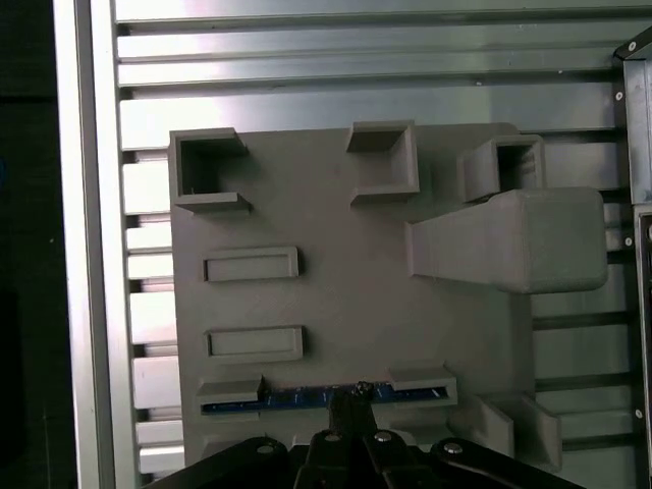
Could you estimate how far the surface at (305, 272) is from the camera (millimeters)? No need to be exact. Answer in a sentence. The estimated depth of the surface at (305, 272) from the camera is 242 mm.
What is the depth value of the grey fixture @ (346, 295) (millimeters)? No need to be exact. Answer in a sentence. The grey fixture @ (346, 295) sits 243 mm from the camera.
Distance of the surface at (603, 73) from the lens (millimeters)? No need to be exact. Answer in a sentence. Seen from the camera, the surface at (603, 73) lies at a depth of 260 mm.
